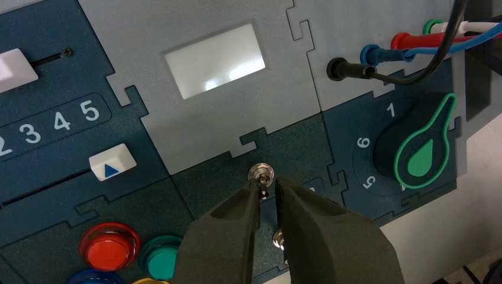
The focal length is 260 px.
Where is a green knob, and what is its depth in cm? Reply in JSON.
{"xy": [421, 155], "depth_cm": 16.2}
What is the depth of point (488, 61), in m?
0.170
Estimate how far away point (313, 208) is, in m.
0.096
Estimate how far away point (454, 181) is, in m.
0.205
